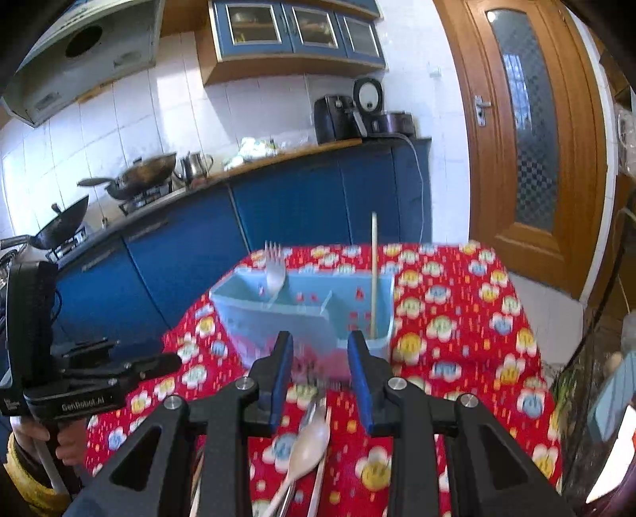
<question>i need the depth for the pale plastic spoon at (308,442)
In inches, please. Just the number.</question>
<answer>6.9</answer>
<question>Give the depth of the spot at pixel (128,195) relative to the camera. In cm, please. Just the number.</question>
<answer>64.8</answer>
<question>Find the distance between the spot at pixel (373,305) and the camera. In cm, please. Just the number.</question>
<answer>23.3</answer>
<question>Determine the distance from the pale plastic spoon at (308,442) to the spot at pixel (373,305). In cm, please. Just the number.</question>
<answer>14.2</answer>
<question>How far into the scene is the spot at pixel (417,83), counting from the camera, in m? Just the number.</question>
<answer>1.058</answer>
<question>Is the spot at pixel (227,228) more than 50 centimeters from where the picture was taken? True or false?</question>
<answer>True</answer>
